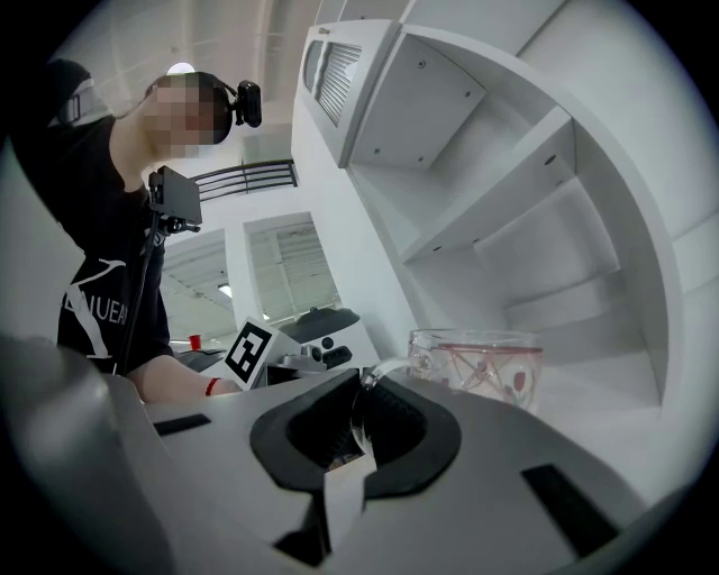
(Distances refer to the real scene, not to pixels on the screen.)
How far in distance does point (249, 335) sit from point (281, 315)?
440.9 centimetres

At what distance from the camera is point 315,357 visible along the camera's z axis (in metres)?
0.191

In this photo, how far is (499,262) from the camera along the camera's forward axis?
1.068ft

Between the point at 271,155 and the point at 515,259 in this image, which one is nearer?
the point at 515,259

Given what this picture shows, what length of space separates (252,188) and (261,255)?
102.4 cm

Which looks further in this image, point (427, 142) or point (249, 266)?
point (249, 266)

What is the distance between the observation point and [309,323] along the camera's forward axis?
761mm

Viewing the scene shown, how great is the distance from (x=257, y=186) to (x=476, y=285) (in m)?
2.853

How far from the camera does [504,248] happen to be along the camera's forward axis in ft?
1.003

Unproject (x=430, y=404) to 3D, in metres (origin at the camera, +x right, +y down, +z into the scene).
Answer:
(0.030, 0.051, 0.061)

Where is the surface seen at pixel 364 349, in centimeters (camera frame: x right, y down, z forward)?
(1.6, 31.8, 82.1)

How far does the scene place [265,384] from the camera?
118mm

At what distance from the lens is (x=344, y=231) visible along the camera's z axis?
115.6 centimetres

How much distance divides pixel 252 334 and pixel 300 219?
6.967 feet

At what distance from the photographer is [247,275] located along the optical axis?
4.774 ft

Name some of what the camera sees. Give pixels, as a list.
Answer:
- clear glass handle [381, 374]
- cup [476, 362]

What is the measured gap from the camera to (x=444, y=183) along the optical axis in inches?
14.65

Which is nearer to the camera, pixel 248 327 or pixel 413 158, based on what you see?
pixel 248 327
